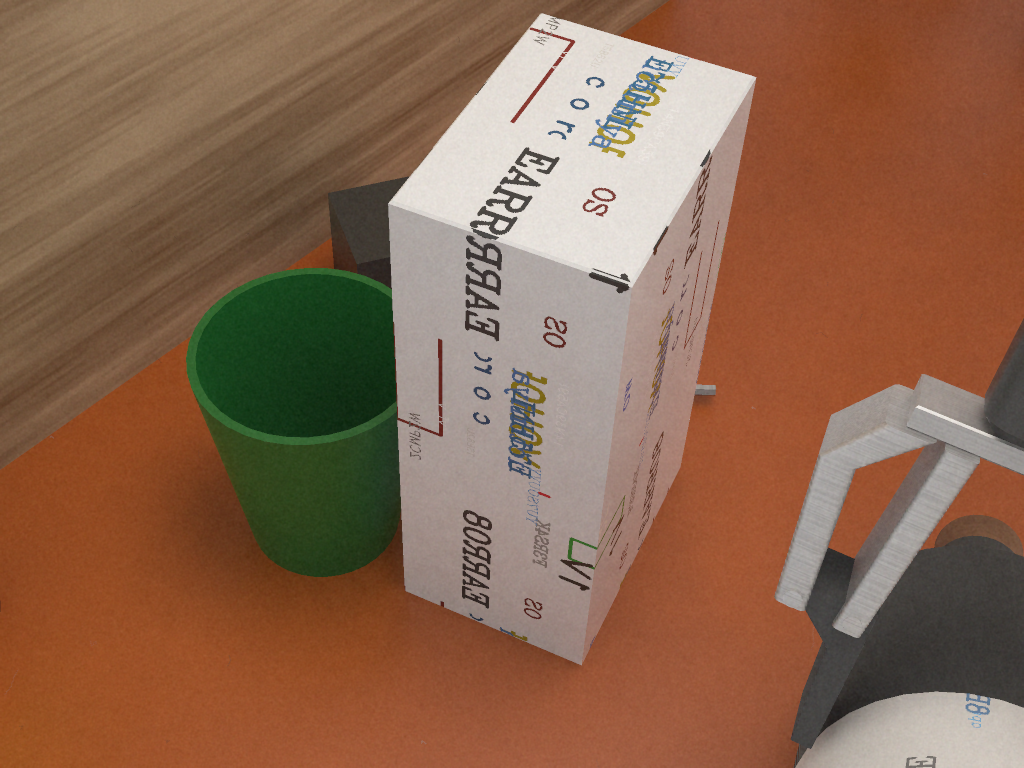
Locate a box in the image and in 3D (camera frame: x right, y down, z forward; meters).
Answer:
(556,322), at (0.012, -0.016, 0.375)

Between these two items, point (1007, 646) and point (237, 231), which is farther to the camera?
point (237, 231)

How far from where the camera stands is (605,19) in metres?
0.716

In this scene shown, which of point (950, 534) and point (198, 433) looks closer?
point (950, 534)

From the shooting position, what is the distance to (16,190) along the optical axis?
0.474 meters

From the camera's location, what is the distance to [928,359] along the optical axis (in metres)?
0.592

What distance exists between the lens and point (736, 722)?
1.572ft

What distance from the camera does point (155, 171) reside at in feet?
1.708

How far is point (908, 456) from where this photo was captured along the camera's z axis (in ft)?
1.829

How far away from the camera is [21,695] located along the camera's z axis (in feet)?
1.566

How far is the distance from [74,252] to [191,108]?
6.7 cm

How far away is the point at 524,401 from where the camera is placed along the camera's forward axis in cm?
40.4

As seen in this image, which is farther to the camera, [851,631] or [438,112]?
[438,112]

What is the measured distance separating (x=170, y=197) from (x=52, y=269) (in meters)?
0.054

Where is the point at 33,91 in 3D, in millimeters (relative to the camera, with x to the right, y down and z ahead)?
(-153, -93, 458)

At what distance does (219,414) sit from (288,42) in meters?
0.168

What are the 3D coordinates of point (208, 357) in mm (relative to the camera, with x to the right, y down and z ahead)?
(-100, -9, 473)

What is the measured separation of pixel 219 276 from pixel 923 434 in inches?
13.38
